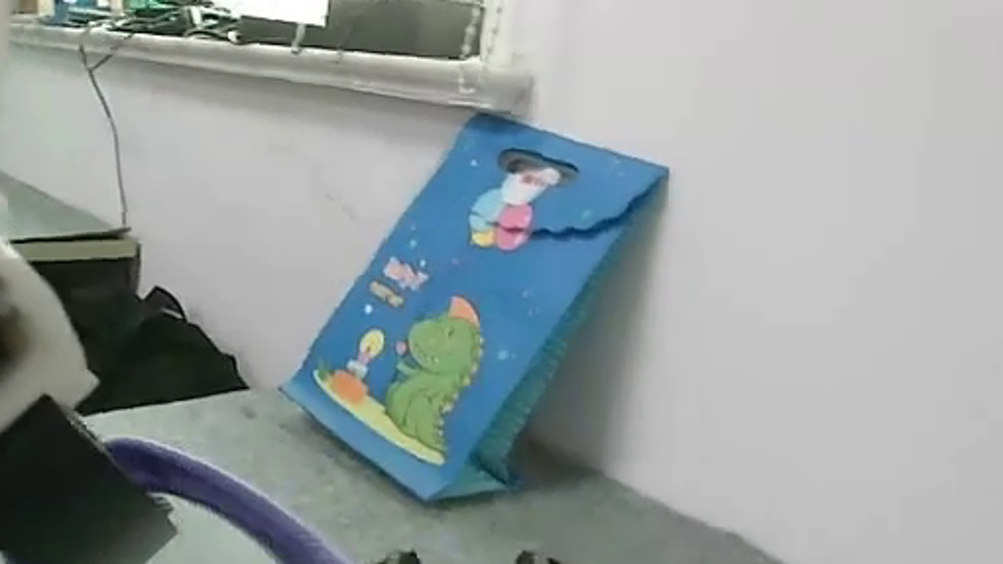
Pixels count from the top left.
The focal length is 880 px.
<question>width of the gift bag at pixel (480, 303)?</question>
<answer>10in</answer>
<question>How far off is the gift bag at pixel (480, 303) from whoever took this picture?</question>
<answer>24in</answer>
